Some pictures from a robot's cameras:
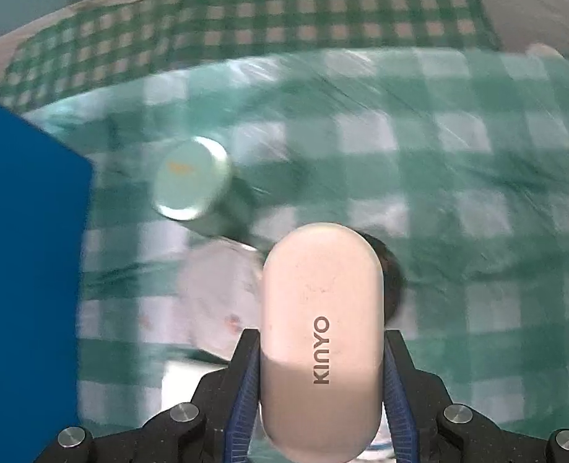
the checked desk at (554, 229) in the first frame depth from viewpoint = 20.0cm
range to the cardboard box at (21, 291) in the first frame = 17.9cm
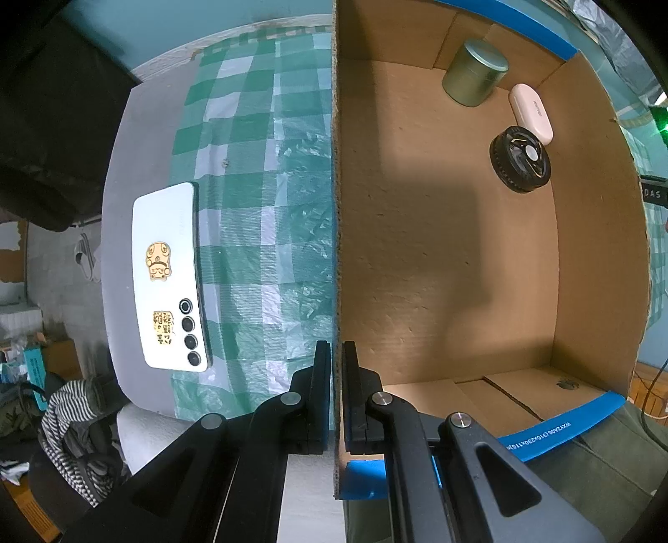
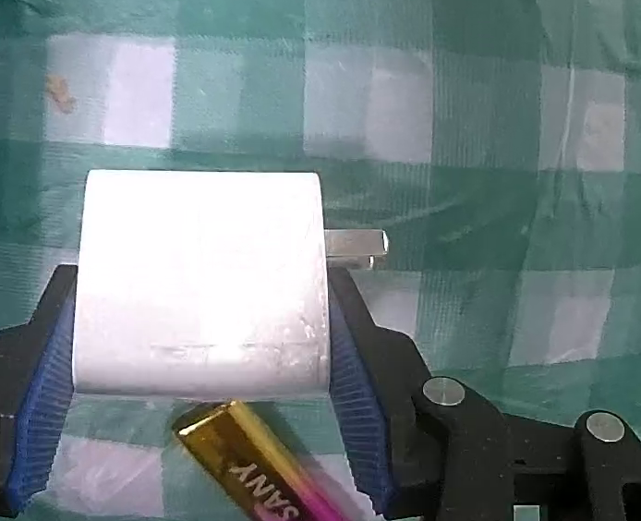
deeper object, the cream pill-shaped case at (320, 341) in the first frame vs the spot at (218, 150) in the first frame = the spot at (218, 150) in the first frame
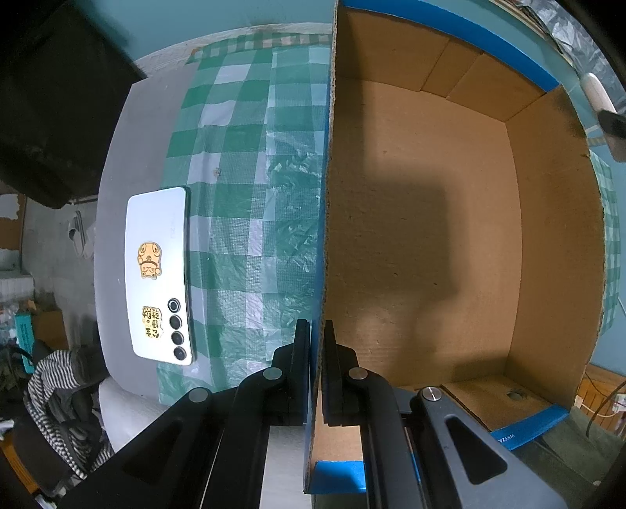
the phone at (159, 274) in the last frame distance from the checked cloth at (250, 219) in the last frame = 9.6cm
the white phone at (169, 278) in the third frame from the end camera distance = 18.0cm
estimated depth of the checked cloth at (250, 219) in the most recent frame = 18.4cm
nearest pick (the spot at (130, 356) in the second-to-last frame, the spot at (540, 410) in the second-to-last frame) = the spot at (130, 356) in the second-to-last frame
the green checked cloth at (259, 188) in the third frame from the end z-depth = 18.1cm
